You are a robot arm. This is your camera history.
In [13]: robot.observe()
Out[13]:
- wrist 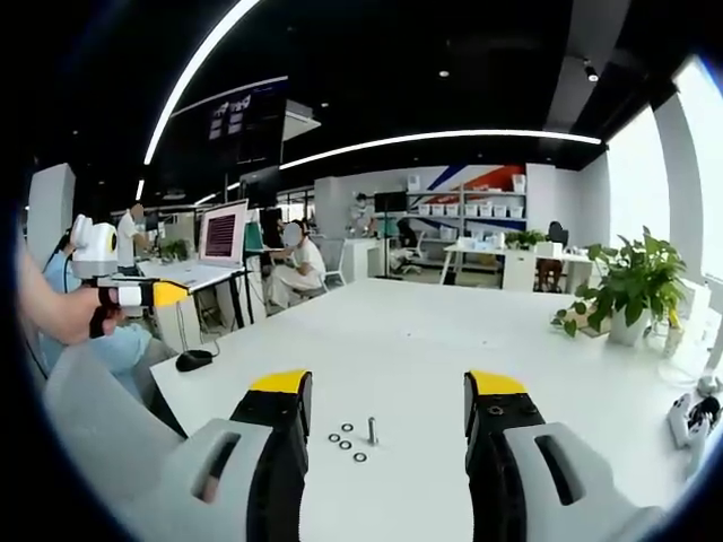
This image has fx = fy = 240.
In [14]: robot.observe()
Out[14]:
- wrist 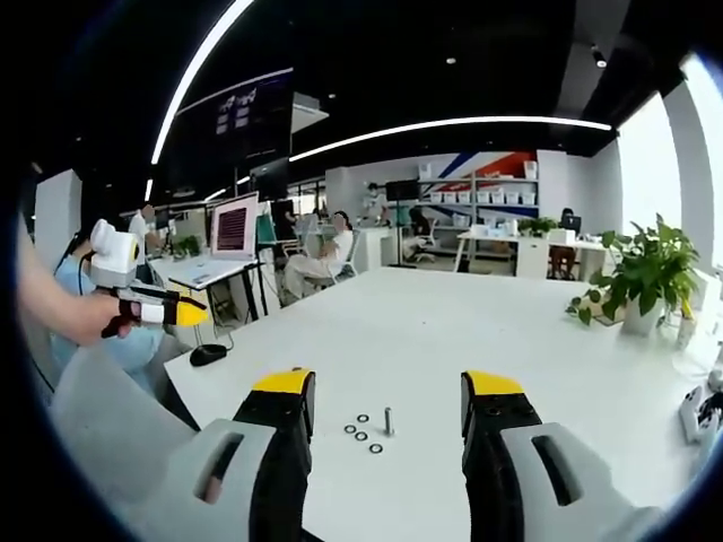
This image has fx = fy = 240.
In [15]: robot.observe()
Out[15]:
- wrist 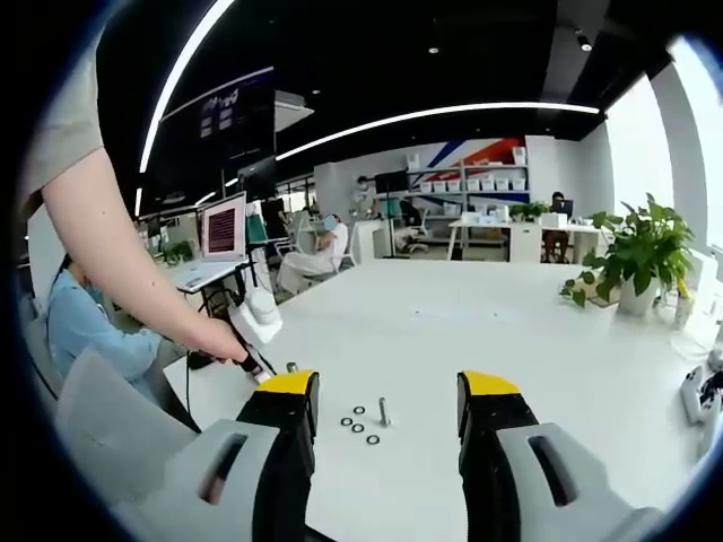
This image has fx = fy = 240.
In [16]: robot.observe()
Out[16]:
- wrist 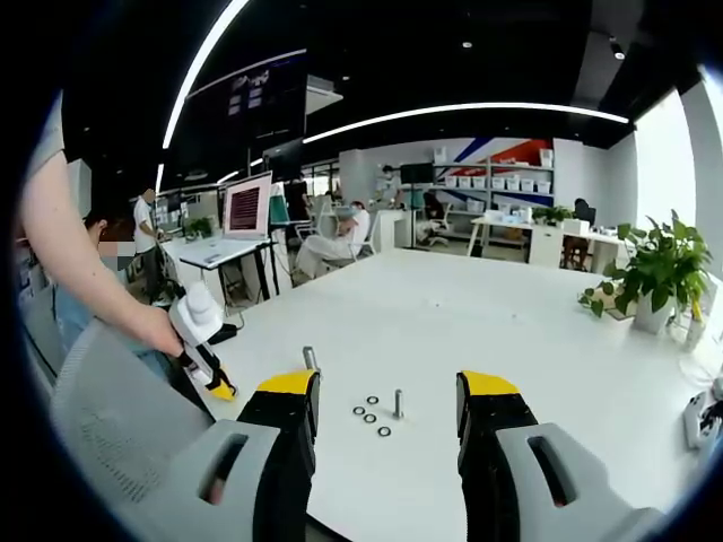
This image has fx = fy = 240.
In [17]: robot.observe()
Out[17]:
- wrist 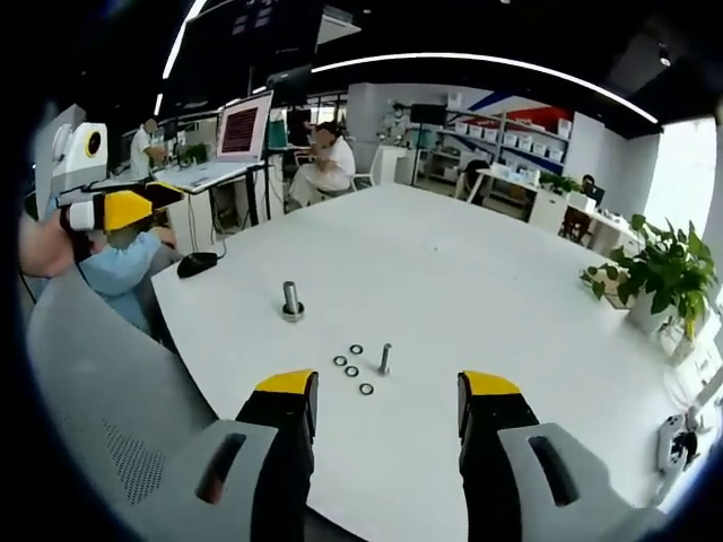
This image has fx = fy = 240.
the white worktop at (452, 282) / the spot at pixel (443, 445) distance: 1.1 ft.
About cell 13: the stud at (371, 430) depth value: 0.9 ft.
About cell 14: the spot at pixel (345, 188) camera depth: 20.2 ft.
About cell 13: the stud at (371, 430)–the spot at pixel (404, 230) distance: 15.9 ft.
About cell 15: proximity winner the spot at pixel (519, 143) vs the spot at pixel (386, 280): The spot at pixel (386, 280).
